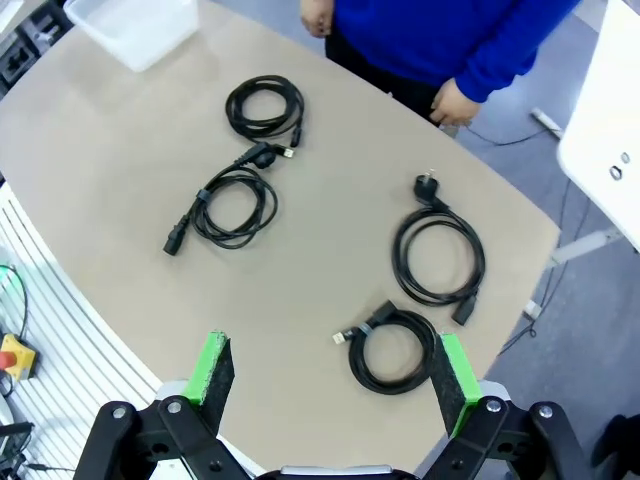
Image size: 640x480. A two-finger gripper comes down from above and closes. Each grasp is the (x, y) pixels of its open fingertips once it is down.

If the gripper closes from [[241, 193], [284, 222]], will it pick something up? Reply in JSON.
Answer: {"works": true}

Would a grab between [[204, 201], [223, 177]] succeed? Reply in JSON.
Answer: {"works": false, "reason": "too_narrow"}

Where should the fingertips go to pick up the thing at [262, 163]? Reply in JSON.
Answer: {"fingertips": [[205, 178], [222, 200]]}

